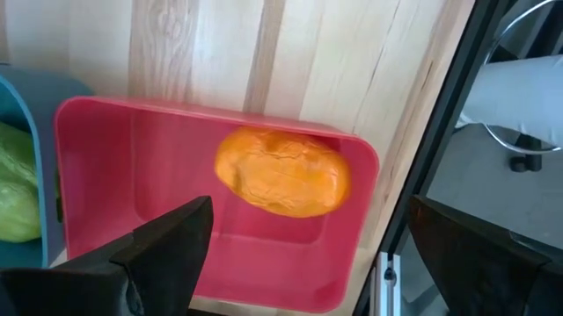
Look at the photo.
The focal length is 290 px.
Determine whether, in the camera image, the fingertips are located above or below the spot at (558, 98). below
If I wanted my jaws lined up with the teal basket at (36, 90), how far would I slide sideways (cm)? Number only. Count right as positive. -14.3
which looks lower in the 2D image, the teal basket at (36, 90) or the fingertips the fingertips
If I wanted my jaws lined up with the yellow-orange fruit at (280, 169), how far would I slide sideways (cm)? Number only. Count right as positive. -1.3
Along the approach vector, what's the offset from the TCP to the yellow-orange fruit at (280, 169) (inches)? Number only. 2.5
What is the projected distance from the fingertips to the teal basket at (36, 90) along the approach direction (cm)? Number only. 5.8
